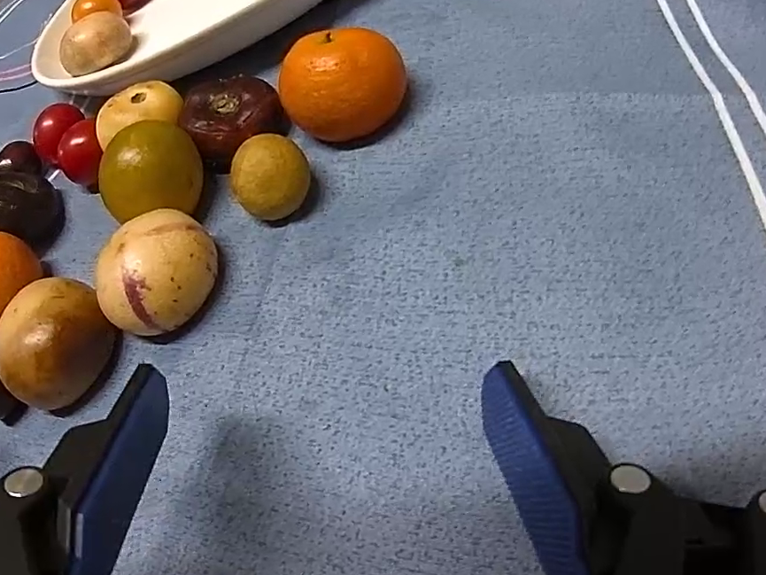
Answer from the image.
Before I pick it up, is the orange at (x=343, y=83) wider than 88 mm?
=> no
Farther one, the brown round fruit at (x=225, y=111) or the orange at (x=343, y=83)?
=> brown round fruit
So how far is the brown round fruit at (x=225, y=111) from the tan round fruit at (x=156, y=271)? (Unit: mm) Roughly is fine.
=> 76
